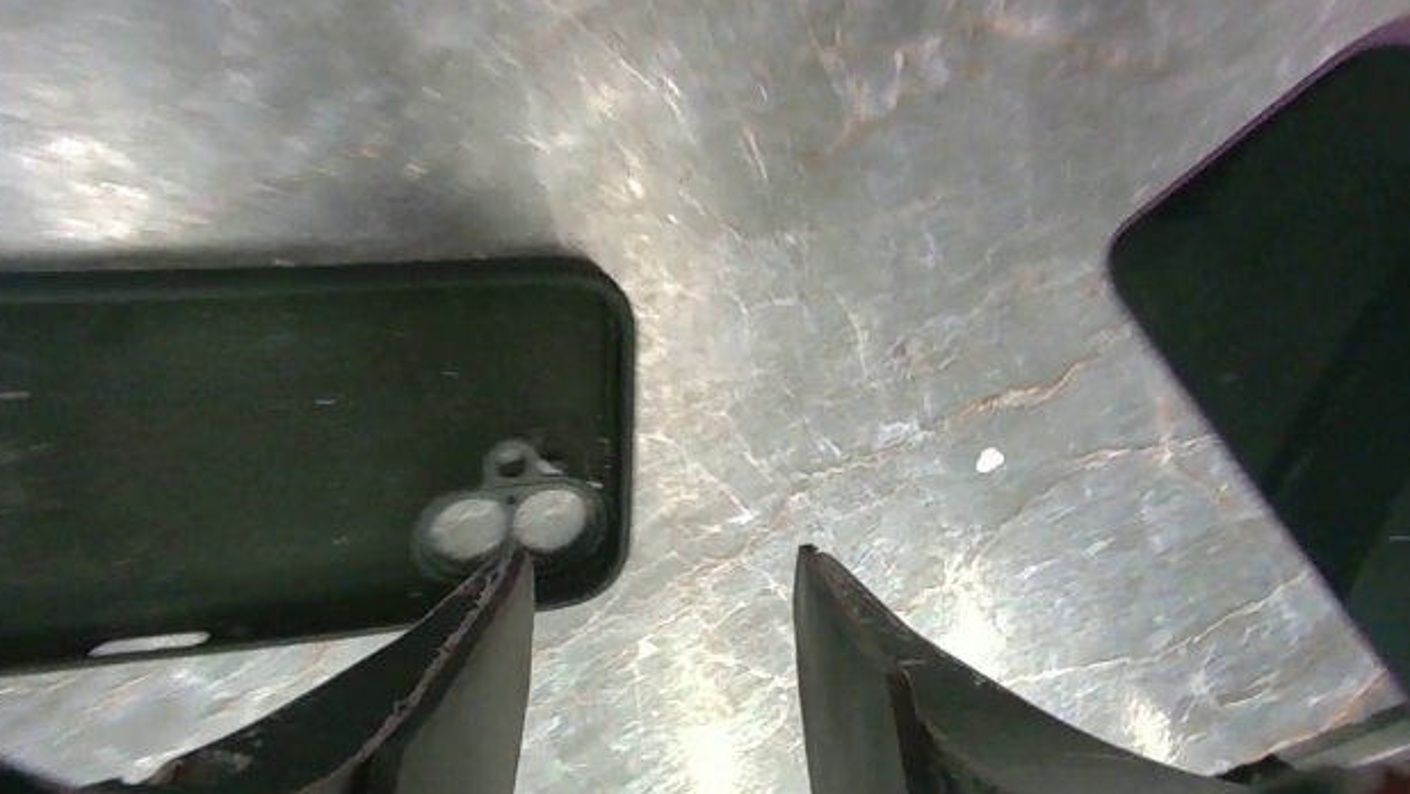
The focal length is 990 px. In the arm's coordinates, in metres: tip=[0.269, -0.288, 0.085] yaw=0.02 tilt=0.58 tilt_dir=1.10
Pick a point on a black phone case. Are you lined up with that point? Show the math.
Black phone case: pixel (92, 457)
Spot straight below the gripper: (570, 430)
Error right in the picture ≈ -0.091 m
Error up in the picture ≈ 0.005 m (as if seen from straight overhead; perspective puts the point's pixel below the landing spot)
Picture right, in the arm's axes = (cos(yaw), sin(yaw)) = (cos(0.02), sin(0.02)) = (1.000, 0.020)
Picture up, in the arm's axes = (-sin(yaw), cos(yaw)) = (-0.020, 1.000)
Move = error right · picture right + error up · picture up = -0.091 · (1.000, 0.020) + 0.005 · (-0.020, 1.000) = (-0.091, 0.003) m
Goal = tip + move = (0.269, -0.288) + (-0.091, 0.003) = (0.178, -0.285) m
Length of the move = √((-0.091)² + 0.003²) = 0.091 m
Lined up (within 0.02 m)? 0.091 ≥ 0.02, so no
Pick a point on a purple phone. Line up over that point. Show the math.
Purple phone: pixel (1367, 274)
Spot straight below the gripper: (570, 430)
Error right in the picture ≈ 0.094 m
Error up in the picture ≈ 0.045 m
Picture right, in the arm's axes = (cos(yaw), sin(yaw)) = (cos(0.02), sin(0.02)) = (1.000, 0.020)
Picture up, in the arm's axes = (-sin(yaw), cos(yaw)) = (-0.020, 1.000)
Move = error right · picture right + error up · picture up = 0.094 · (1.000, 0.020) + 0.045 · (-0.020, 1.000) = (0.093, 0.047) m
Goal = tip + move = (0.269, -0.288) + (0.093, 0.047) = (0.362, -0.241) m
Length of the move = √(0.093² + 0.047²) = 0.104 m
Lined up before the move (within 0.02 m)? 0.104 ≥ 0.02, so no
